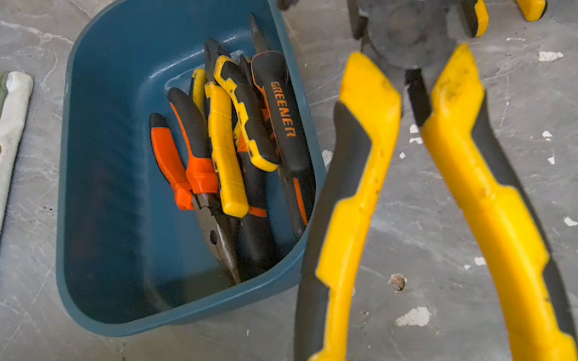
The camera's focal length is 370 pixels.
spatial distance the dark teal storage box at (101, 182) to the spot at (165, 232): 5.4cm.
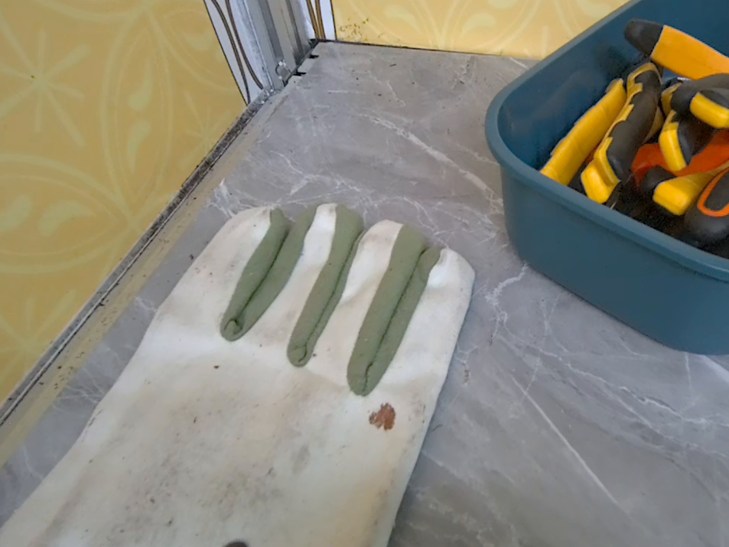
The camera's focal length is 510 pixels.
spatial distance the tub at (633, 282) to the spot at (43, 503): 23.0cm.
